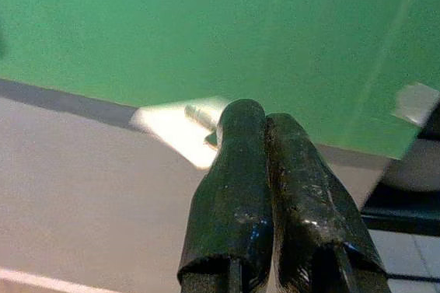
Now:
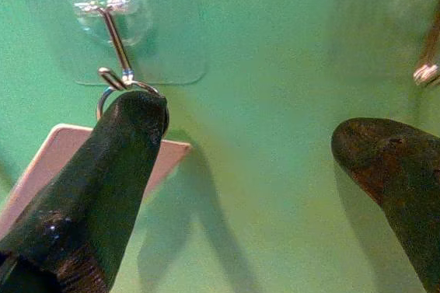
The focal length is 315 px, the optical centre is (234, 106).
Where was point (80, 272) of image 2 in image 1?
on the gripper
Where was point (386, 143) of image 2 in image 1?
on the gripper
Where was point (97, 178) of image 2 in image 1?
on the gripper
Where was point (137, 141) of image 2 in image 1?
on the gripper
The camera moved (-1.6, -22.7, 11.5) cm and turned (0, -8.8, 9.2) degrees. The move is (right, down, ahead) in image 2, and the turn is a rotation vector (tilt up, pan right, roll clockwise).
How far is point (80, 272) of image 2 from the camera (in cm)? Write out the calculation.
Match in image 1: it moves with the camera, so can't triangulate
Estimated depth ≈ 5.9 cm
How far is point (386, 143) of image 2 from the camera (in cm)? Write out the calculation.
Match in image 1: it moves with the camera, so can't triangulate
Estimated depth ≈ 7.8 cm
